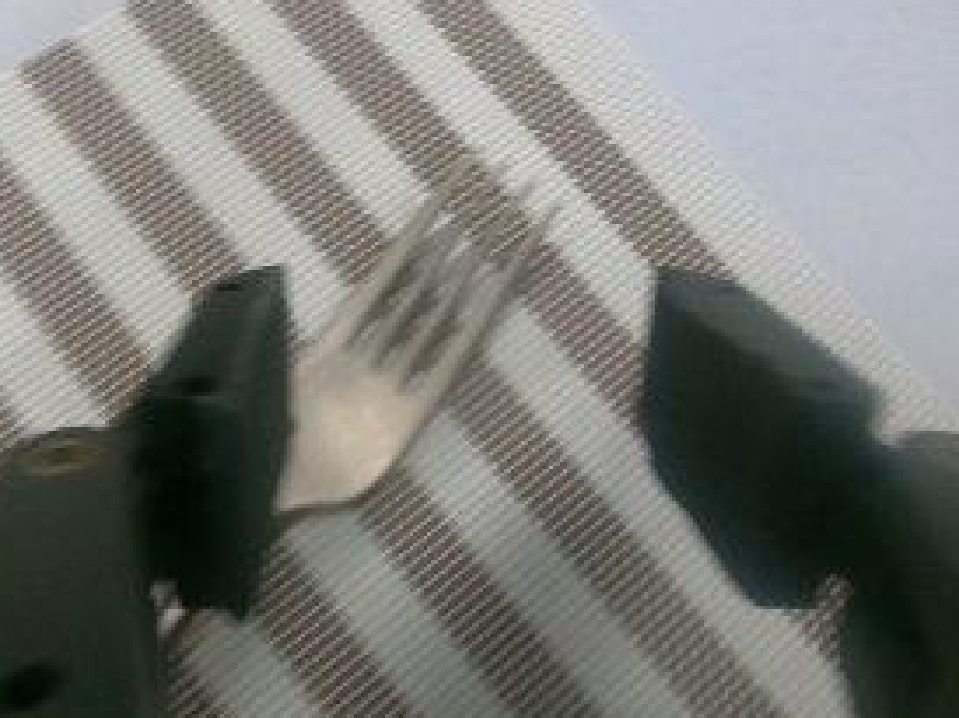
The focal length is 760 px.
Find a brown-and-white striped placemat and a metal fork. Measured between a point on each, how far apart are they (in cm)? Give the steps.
Brown-and-white striped placemat: pixel (505, 660), depth ≈ 12.0 cm
Metal fork: pixel (397, 344), depth ≈ 13.0 cm
Difference across the image ≈ 5.3 cm
Depth difference = 13.0 - 12.0 = 1.0 cm
Straight-line distance = √(difference across the image² + depth difference²) = √(5.3² + 1.0²) = 5.4 cm
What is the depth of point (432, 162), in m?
0.14
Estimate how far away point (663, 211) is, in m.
0.14
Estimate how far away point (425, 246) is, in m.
0.14
